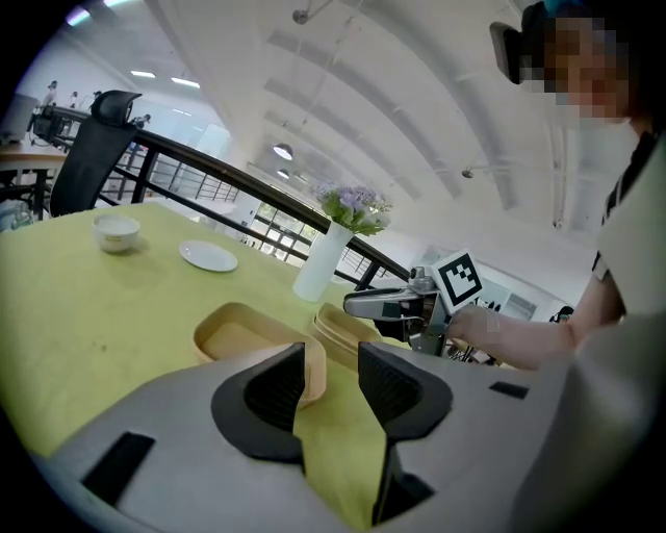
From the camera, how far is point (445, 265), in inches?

It's about 6.8 in away.

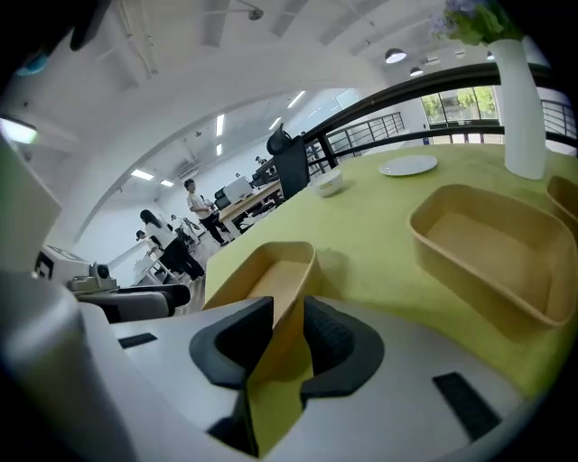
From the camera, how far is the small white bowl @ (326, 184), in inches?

It's about 12.6 in away.

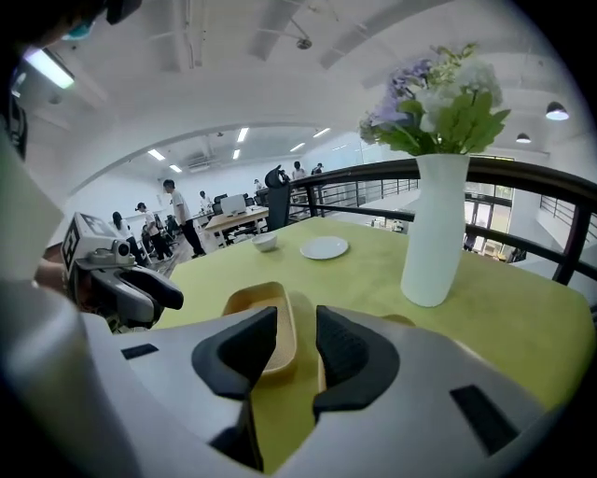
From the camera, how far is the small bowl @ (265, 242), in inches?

It's about 19.1 in away.

